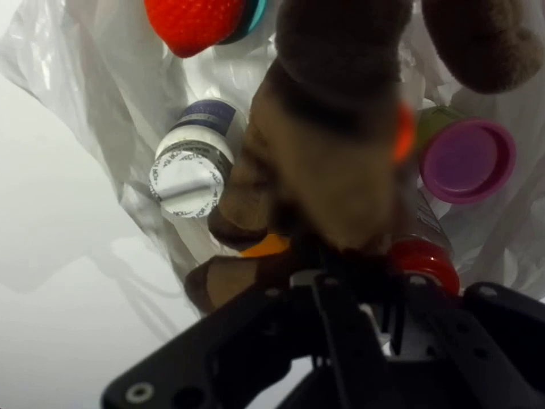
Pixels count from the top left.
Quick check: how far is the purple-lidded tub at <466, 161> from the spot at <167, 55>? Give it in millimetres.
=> 182 millimetres
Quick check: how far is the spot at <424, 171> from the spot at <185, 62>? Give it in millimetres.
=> 158 millimetres
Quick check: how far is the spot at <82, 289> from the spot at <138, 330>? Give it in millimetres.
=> 66 millimetres
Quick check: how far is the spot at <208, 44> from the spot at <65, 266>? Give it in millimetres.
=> 263 millimetres
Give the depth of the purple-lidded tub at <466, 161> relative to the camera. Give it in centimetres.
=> 23.2 centimetres
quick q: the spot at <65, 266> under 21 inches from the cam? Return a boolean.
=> true
